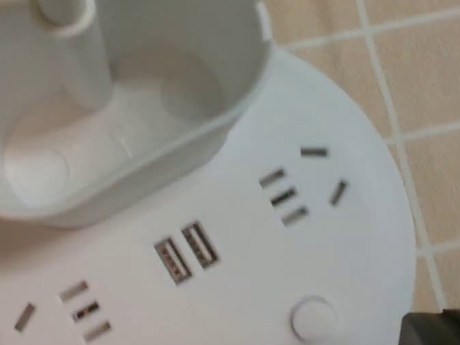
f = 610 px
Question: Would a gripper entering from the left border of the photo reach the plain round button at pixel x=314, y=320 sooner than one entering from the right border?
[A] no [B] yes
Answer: A

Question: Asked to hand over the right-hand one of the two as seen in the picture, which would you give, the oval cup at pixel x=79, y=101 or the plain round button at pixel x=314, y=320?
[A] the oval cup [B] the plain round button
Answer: B

